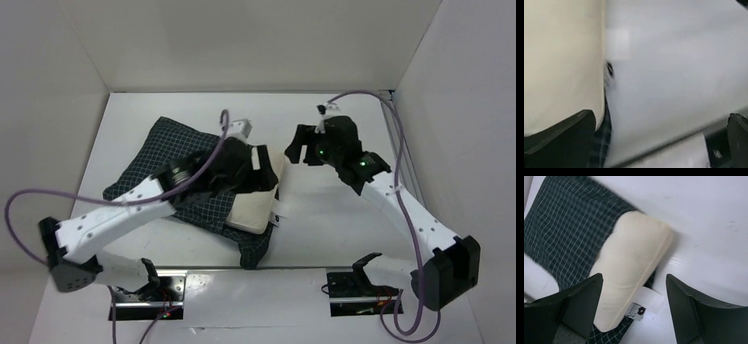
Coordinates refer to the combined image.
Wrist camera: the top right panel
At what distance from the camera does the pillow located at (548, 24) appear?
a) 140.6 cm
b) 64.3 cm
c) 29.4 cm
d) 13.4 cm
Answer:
c)
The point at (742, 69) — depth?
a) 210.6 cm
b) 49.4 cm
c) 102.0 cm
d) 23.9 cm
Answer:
b)
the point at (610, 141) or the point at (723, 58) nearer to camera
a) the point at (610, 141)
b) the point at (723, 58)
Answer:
a)
